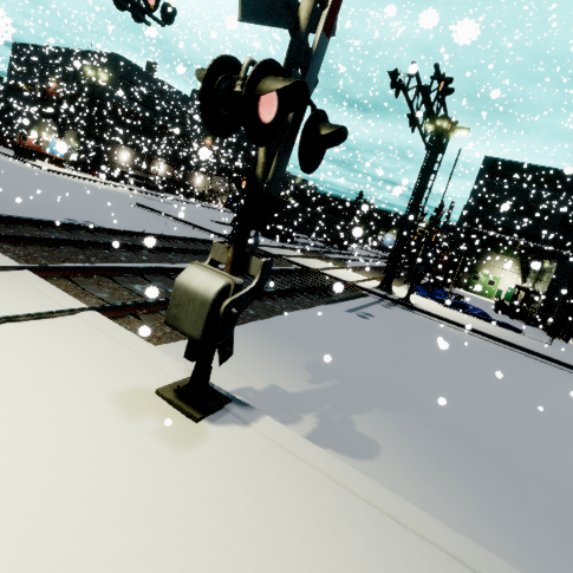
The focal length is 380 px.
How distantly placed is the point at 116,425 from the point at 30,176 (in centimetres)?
2739

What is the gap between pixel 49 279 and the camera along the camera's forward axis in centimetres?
746

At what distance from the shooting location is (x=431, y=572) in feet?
11.2

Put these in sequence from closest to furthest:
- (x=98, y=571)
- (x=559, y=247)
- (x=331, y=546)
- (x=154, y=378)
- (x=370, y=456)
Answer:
(x=98, y=571)
(x=331, y=546)
(x=154, y=378)
(x=370, y=456)
(x=559, y=247)

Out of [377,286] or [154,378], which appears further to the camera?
[377,286]

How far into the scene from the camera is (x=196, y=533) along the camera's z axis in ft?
9.77

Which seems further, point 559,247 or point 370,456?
point 559,247

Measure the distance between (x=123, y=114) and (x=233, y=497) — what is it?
55.3 meters

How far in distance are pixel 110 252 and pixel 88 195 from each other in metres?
15.9

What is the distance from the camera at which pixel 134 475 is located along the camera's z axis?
10.8 feet

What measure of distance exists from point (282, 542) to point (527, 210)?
47.6 metres

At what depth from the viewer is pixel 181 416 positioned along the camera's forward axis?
4.33 metres

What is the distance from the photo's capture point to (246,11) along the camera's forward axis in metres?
3.25

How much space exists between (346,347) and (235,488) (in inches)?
256

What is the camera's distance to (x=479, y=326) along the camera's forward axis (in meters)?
18.8

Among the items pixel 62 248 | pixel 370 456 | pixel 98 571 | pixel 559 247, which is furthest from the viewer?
pixel 559 247

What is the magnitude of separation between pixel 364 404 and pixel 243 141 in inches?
2852

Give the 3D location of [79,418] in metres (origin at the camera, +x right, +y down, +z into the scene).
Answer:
(-2.06, 1.30, 3.72)

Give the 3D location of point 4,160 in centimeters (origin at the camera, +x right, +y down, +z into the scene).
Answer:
(-2380, -1068, 3011)

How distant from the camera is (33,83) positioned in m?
52.3

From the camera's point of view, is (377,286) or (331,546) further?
(377,286)

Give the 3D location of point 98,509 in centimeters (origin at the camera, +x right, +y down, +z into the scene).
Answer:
(-143, 168, 288)

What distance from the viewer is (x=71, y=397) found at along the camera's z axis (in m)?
3.97
